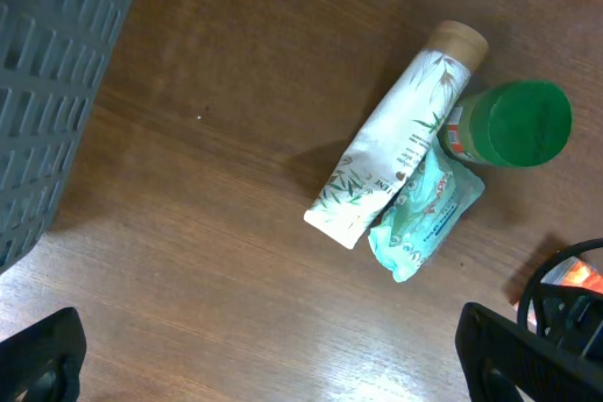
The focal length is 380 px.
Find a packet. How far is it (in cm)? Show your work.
Pixel: (441, 190)
Edges: (380, 261), (460, 163)
Span in pixels = √((460 − 380)² + (261 − 163)²) = 127 px
Actual span ≈ 11.8 cm
Depth = focal length × actual span ÷ span in pixels = 380 × 11.8 ÷ 127 = 35.3 cm
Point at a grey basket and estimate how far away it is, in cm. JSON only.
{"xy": [7, 42], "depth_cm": 17.6}
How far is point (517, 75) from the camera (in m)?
0.356
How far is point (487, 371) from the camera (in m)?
0.082
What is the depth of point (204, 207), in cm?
36.6
